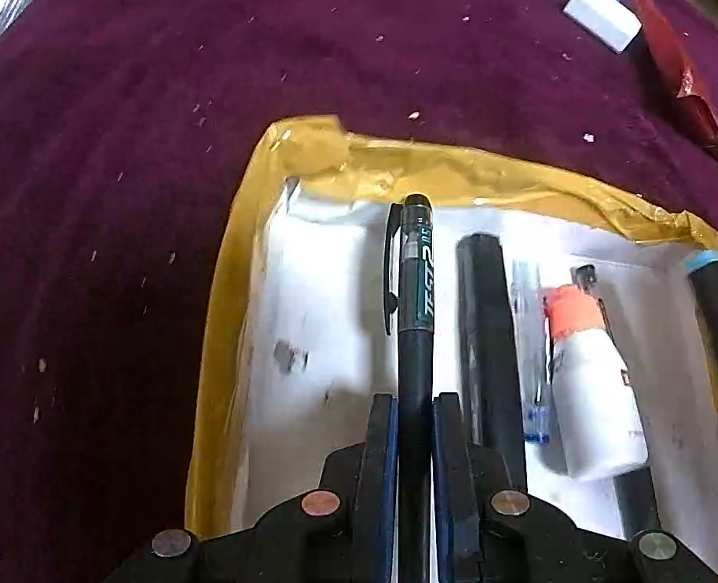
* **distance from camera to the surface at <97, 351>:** 5.4 inches
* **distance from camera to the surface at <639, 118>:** 10.5 inches
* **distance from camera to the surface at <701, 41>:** 15.8 inches
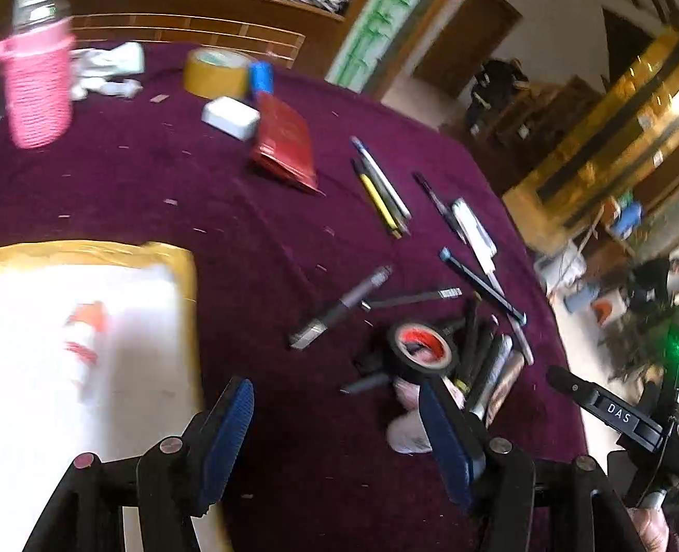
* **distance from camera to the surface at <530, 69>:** 131.7 inches
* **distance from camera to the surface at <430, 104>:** 138.5 inches
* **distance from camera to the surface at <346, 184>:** 15.1 inches
